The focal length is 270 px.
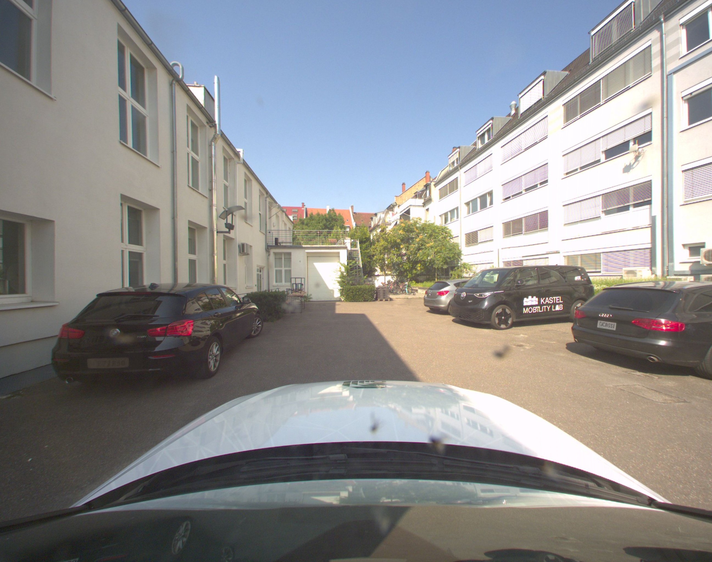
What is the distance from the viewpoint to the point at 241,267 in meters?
14.0

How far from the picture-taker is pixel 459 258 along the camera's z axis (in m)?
23.5

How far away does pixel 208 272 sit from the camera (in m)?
10.4

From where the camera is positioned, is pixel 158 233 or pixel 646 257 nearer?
pixel 158 233

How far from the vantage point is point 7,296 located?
4.36m

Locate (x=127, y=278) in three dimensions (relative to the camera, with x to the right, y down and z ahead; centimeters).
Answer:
(-597, -2, 681)

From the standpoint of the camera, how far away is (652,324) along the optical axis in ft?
13.1

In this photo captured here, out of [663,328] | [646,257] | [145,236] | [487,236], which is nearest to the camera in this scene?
[663,328]

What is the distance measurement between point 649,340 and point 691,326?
515 mm

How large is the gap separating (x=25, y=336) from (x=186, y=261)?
4.84 m

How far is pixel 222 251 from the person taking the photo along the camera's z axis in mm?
11668

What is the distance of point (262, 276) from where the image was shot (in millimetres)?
18604

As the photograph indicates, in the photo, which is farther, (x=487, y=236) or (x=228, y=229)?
(x=487, y=236)

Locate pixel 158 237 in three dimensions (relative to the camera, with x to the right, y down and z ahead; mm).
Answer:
(-5732, -1172, 7557)

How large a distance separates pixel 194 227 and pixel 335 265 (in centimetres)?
1111

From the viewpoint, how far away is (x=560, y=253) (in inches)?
653

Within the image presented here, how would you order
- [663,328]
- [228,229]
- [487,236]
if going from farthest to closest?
[487,236]
[228,229]
[663,328]

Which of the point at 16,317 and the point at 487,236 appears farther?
the point at 487,236

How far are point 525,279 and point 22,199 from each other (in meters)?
11.7

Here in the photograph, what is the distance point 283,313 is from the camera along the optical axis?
10.4m

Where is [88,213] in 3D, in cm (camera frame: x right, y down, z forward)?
(-550, -132, 538)

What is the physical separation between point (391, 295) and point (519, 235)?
34.8ft

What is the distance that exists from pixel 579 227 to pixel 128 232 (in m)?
20.8
